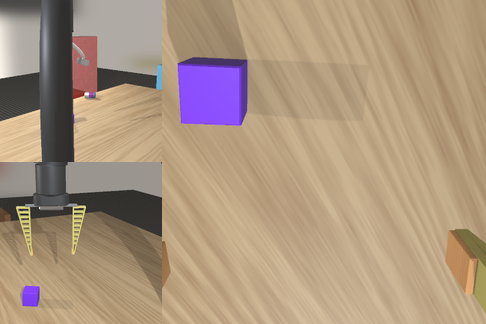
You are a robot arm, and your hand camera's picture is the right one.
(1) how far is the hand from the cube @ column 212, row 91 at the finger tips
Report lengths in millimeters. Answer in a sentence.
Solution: From the fingertips, the distance to the cube @ column 212, row 91 comes to 133 mm.
